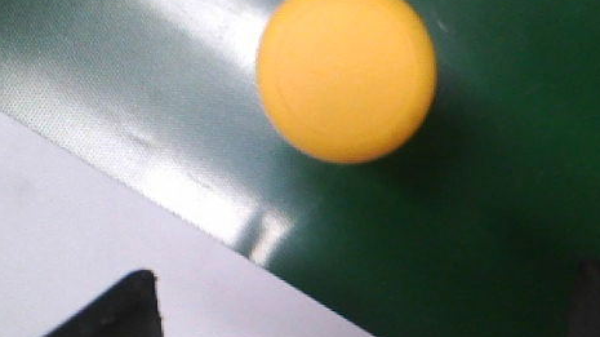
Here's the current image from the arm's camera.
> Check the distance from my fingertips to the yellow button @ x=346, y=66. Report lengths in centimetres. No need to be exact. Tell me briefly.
Right now, the yellow button @ x=346, y=66 is 6cm from the gripper tips.
